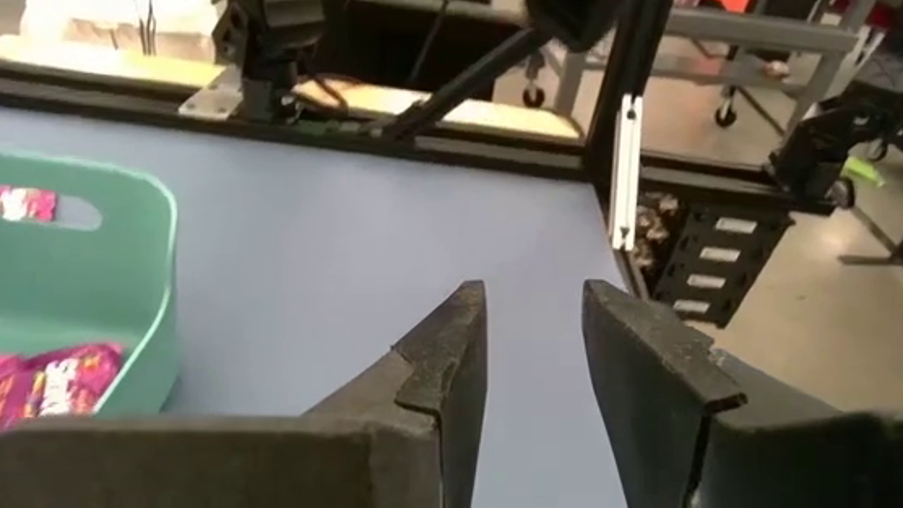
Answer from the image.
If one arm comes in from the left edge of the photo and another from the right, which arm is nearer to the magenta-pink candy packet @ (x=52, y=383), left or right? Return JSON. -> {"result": "left"}
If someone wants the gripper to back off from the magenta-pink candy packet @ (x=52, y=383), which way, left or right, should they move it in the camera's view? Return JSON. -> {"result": "right"}
